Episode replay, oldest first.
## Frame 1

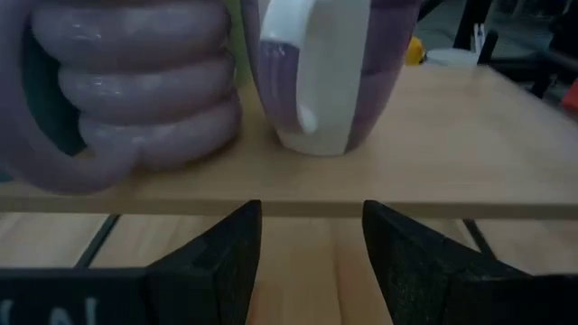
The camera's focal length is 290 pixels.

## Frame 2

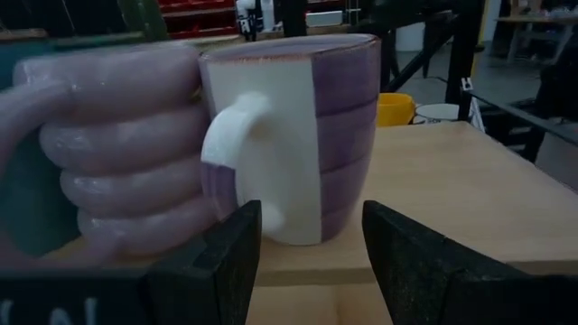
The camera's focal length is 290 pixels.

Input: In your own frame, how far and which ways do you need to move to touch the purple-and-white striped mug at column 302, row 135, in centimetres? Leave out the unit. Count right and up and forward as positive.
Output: -0.5, +2.6, +1.9
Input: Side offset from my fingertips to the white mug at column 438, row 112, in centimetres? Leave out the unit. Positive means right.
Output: +21.8
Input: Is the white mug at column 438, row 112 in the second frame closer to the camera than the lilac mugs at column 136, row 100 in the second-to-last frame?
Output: no
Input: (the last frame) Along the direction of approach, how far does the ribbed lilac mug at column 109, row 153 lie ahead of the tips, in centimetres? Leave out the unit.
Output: 2.9
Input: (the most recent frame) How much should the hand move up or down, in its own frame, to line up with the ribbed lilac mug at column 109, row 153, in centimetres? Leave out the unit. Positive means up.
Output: +1.5
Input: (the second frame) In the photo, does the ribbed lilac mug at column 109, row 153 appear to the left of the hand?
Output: yes
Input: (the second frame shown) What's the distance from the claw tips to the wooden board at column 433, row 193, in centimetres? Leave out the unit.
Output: 12.5
